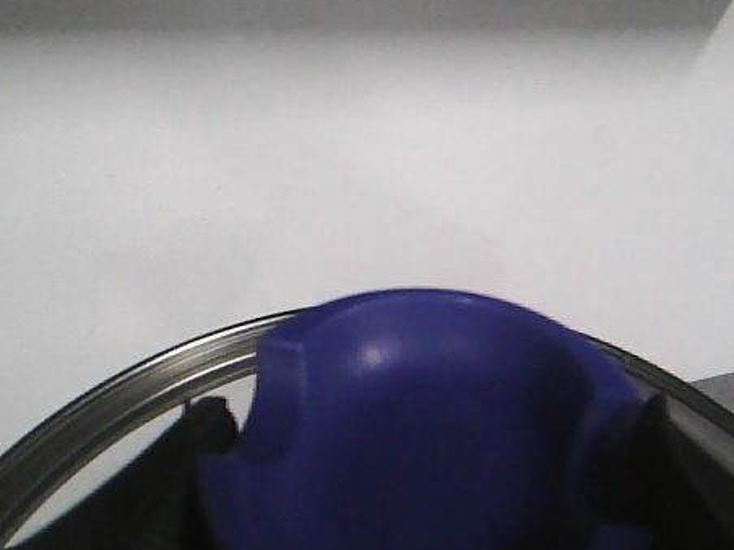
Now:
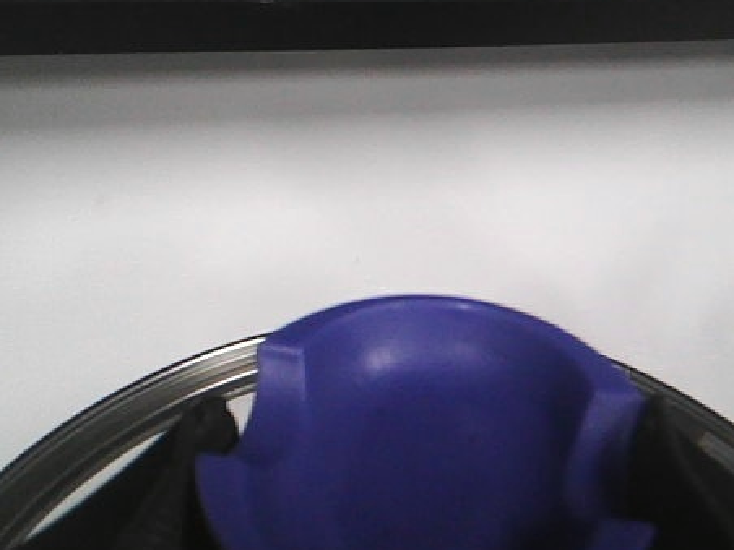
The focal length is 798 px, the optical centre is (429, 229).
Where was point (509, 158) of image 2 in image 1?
[381, 80]
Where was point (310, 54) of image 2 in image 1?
out of view
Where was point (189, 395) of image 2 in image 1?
moved
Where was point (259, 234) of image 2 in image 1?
[111, 154]
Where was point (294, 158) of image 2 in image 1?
[148, 72]
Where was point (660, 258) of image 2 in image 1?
[531, 187]
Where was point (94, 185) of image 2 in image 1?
out of view
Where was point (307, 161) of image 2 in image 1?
[163, 76]
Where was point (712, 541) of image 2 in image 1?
on the gripper
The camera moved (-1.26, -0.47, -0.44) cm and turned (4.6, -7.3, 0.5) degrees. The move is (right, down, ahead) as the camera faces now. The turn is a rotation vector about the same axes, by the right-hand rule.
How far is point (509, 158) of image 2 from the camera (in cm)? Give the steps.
Same point in image 1: (381, 80)
Lens distortion: small
With the camera's turn undone = (381, 80) rotated by (-4.6, 7.3, -0.5) degrees = (482, 145)
Parallax in x = 482 − 509 = -27 px
Pixels from centre = 482 − 429 = 53 px
Depth = (focal length × move right − pixels from centre × move ahead) ÷ parallax = (798 × (-1.26) − 53 × (-0.44)) ÷ (-27) = (-1005.48 − (-23.32)) ÷ (-27) = -982.16 ÷ (-27) = 36.4 cm
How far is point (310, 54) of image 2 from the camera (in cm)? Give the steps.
Same point in image 1: out of view, so can't triangulate
Depth ≈ 31.5 cm
